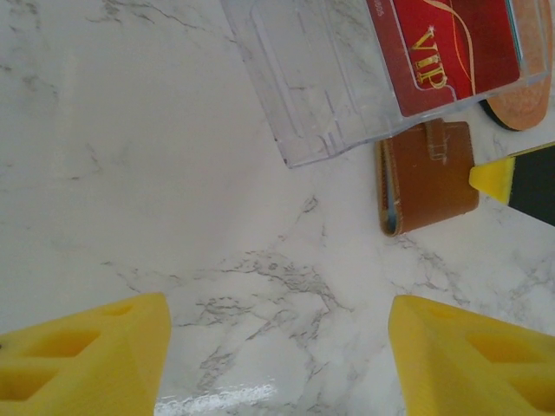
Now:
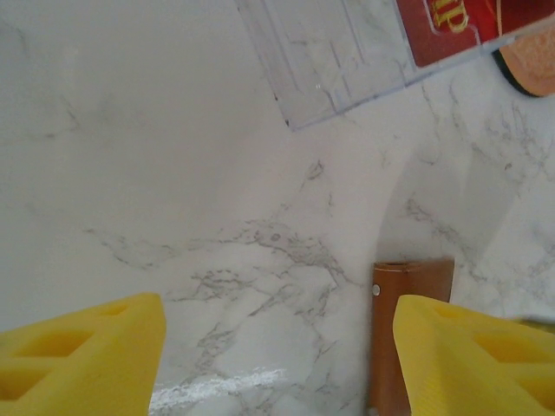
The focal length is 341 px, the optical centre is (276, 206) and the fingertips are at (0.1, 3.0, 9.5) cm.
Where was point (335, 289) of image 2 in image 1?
[327, 313]
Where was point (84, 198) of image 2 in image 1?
[103, 233]
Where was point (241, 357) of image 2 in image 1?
[239, 378]
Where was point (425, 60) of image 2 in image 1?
[409, 110]
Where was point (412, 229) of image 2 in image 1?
[399, 256]
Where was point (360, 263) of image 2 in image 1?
[350, 289]
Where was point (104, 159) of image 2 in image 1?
[122, 199]
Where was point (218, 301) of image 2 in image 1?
[219, 326]
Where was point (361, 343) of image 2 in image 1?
[351, 364]
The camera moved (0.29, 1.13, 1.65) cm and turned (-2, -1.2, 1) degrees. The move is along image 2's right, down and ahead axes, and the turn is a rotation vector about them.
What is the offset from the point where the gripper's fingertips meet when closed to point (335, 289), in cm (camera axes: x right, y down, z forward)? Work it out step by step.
In image 1: (327, 313)
Lens distortion: small, but the shift is too small to rely on once the turn is undone
Estimated depth ≈ 19.8 cm
Right of the camera = (x − centre x) × depth / focal length = (335 − 276) × 19.8 / 341 = 3.4 cm
Down from the camera = (y − centre y) × depth / focal length = (289 − 206) × 19.8 / 341 = 4.8 cm
Offset = (right, down, depth) − fingertips = (3.4, 4.8, 19.8) − (0.1, 3.0, 9.5) = (3.3, 1.8, 10.3) cm
Would closing now pinch that exact spot? no
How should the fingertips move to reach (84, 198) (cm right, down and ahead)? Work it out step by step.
In image 1: (103, 233)
Lens distortion: small
Corrected for the turn = (103, 233) rotated by (2, 1.2, -1) degrees = (113, 224)
Parallax in x = 113 − 84 = 29 px
Pixels from centre = 113 − 276 = -163 px
Depth = (focal length × move right − pixels from centre × move ahead) / parallax = (341 × 0.29 − (-163) × 1.65) / 29 = (98.89 − (-268.95)) / 29 = 367.84 / 29 = 12.7 cm
Right of the camera = (x − centre x) × depth / focal length = (84 − 276) × 12.7 / 341 = -7.2 cm
Down from the camera = (y − centre y) × depth / focal length = (198 − 206) × 12.7 / 341 = -0.3 cm
Offset = (right, down, depth) − fingertips = (-7.2, -0.3, 12.7) − (0.1, 3.0, 9.5) = (-7.3, -3.3, 3.2) cm
Would closing now pinch that exact spot? no
